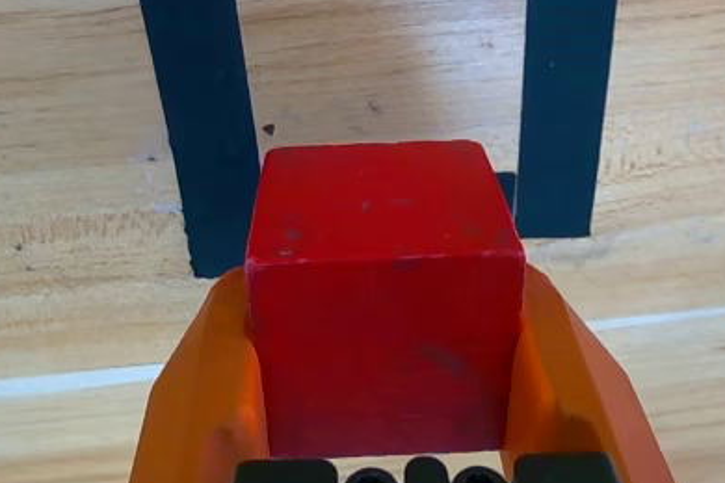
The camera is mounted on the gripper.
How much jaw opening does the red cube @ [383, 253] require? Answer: approx. 1.5 in
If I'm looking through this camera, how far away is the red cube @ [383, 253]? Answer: approx. 4.1 in
